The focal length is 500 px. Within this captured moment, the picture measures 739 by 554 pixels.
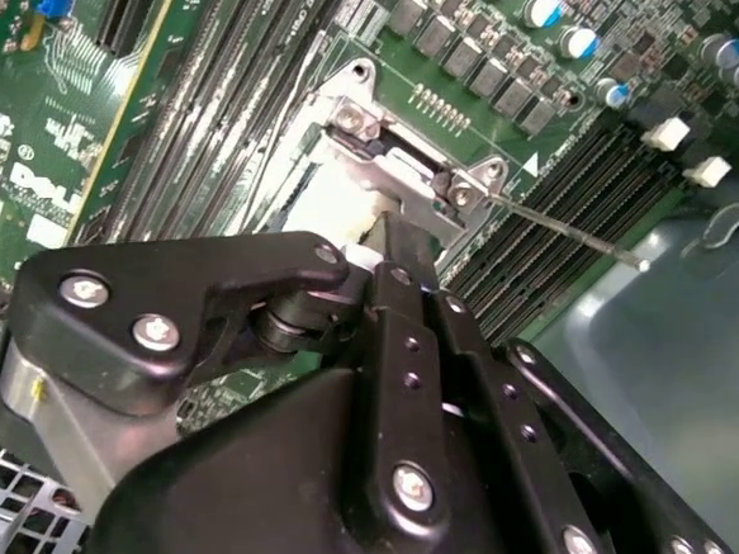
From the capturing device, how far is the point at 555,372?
12.5 cm

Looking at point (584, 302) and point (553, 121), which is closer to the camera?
point (553, 121)

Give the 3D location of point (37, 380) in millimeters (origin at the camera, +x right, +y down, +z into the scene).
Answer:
(-48, 15, 71)

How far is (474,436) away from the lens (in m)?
0.091

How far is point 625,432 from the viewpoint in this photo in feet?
0.517

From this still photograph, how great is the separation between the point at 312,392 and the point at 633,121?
127mm

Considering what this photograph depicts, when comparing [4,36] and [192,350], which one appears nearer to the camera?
[192,350]

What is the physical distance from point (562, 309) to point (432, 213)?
72 millimetres

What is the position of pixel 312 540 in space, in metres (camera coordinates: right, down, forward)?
(-0.007, 0.032, 0.060)

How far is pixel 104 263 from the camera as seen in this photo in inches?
3.05

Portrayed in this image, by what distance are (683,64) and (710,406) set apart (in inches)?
4.11

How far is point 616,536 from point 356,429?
5.7 centimetres

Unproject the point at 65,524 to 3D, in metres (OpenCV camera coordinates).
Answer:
(-0.153, 0.124, 0.245)

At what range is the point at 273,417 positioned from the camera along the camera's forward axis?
0.242 ft

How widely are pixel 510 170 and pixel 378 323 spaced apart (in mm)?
102

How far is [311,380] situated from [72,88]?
141mm

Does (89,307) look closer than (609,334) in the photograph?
Yes

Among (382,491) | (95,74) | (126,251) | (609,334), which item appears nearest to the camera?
(382,491)

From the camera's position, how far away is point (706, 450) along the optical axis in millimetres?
135

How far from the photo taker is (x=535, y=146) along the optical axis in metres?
0.172

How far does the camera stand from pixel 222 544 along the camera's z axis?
0.178ft

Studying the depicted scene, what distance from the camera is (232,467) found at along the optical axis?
6.3cm

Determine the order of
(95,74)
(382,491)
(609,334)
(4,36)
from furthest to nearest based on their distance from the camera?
(609,334)
(95,74)
(4,36)
(382,491)
